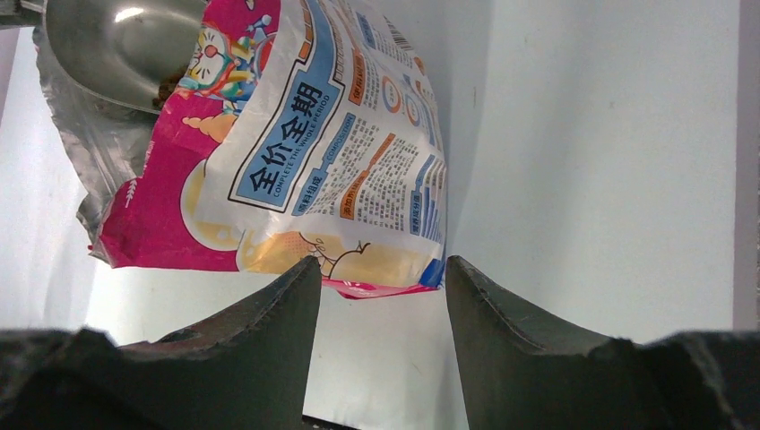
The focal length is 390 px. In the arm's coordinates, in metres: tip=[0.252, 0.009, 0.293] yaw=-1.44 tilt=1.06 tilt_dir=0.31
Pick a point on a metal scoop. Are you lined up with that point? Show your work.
Metal scoop: at (107, 49)
Spot straight below the gripper: (467, 269)
Error right in the image ≈ -0.190 m
Error up in the image ≈ 0.139 m
Image right, in the arm's axes = (cos(yaw), sin(yaw)) = (cos(-1.44), sin(-1.44)) = (0.130, -0.991)
Image up, in the arm's axes = (-sin(yaw), cos(yaw)) = (0.991, 0.130)
Move = error right · image right + error up · image up = -0.190 · (0.130, -0.991) + 0.139 · (0.991, 0.130) = (0.113, 0.206) m
Goal = tip + move = (0.252, 0.009) + (0.113, 0.206) = (0.365, 0.215) m
Distance to move = √(0.113² + 0.206²) = 0.235 m
Lined up (within 0.02 m)? 0.235 ≥ 0.02, so no
